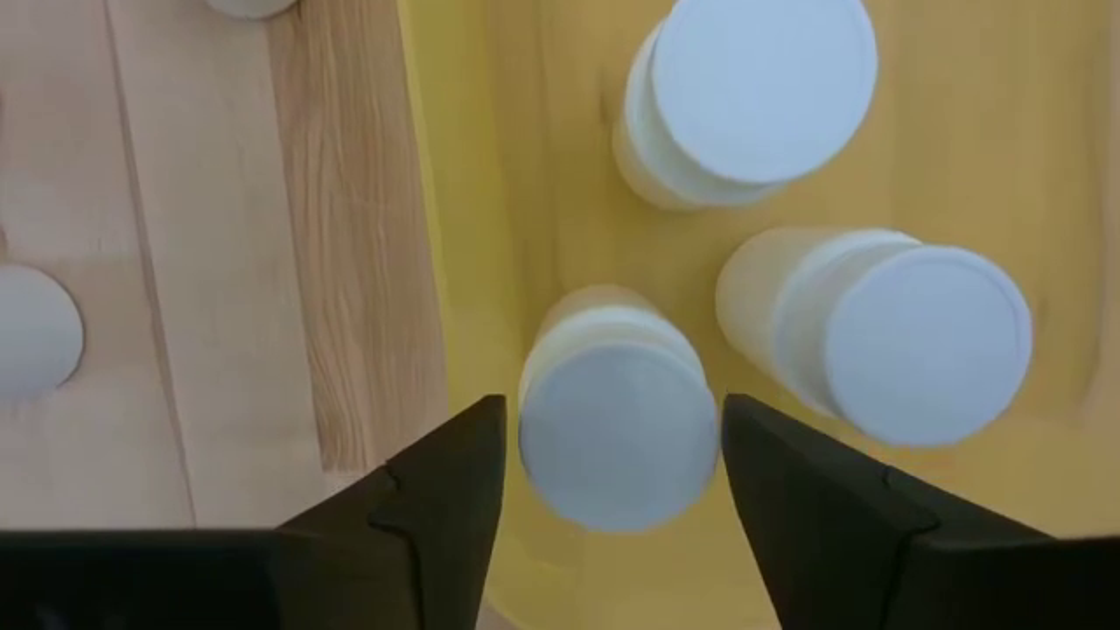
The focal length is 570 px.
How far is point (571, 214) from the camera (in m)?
0.164
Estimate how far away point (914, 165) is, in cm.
16.0
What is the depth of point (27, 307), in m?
0.157
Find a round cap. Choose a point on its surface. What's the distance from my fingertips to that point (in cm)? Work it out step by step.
Where the fingertips would meet: pixel (616, 414), depth ≈ 10.9 cm
Round cap: pixel (763, 70), depth ≈ 9.0 cm
Ahead = object depth - fingertip depth = 9.0 - 10.9 = -1.9 cm
Right of the fingertips ≈ 2.2 cm
Down from the fingertips ≈ -5.8 cm
Total distance = √(ahead² + right² + down²) = √((-1.9)² + 2.2² + (-5.8)²) = 6.5 cm
